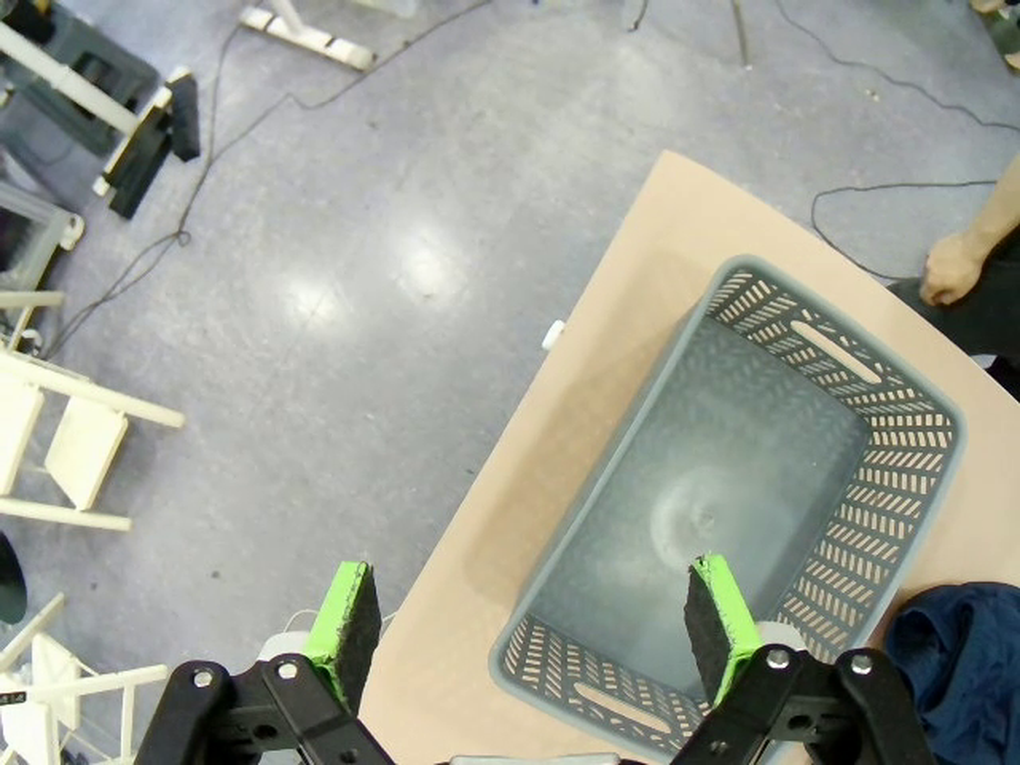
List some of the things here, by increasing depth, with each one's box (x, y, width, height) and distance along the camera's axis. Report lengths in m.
- gray plastic basket: [491, 257, 473, 503]; 0.434 m
- white wooden chair: [0, 351, 185, 180]; 1.151 m

